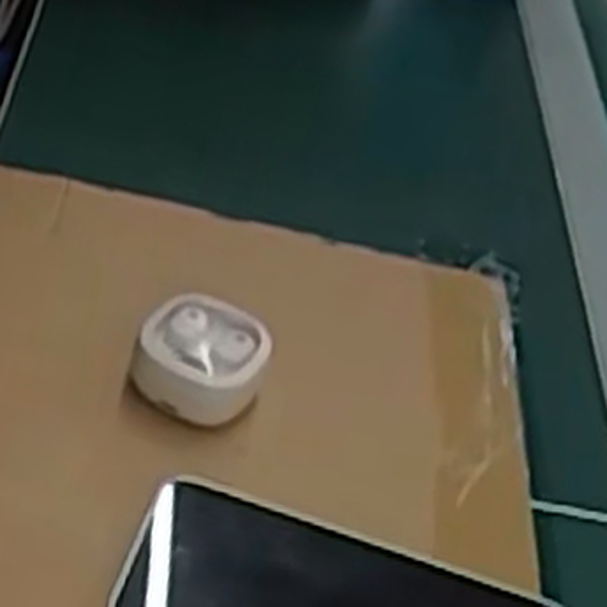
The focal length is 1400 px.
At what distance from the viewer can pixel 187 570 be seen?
500 mm

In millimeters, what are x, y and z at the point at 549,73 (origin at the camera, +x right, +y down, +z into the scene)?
(146, -137, 831)

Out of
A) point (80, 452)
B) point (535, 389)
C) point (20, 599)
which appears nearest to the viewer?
point (20, 599)

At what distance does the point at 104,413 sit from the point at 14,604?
10.1cm

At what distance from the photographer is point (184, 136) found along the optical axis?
3.167 feet

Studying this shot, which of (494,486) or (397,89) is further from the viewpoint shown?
(397,89)

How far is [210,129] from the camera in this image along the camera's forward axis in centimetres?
95.6

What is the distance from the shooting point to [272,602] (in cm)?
49.2

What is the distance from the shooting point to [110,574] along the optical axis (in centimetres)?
47.5

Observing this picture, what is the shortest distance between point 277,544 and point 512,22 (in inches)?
19.20

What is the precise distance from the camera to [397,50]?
34.59 inches

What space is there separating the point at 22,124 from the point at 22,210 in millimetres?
348

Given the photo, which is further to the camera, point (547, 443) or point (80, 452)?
point (547, 443)

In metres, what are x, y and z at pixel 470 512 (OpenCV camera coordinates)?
(0.066, 0.082, 0.559)

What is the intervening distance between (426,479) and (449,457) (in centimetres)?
1.5

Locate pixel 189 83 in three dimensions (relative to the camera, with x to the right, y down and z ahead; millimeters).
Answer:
(-75, -146, 924)

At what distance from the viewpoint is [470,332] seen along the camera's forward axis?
635 mm

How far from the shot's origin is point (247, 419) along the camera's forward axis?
55.5 centimetres

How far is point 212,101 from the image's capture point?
0.931 meters

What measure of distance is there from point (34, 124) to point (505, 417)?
0.503 metres

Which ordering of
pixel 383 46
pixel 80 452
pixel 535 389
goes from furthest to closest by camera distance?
1. pixel 383 46
2. pixel 535 389
3. pixel 80 452

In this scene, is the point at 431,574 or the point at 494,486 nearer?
the point at 431,574

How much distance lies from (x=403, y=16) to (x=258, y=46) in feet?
0.309
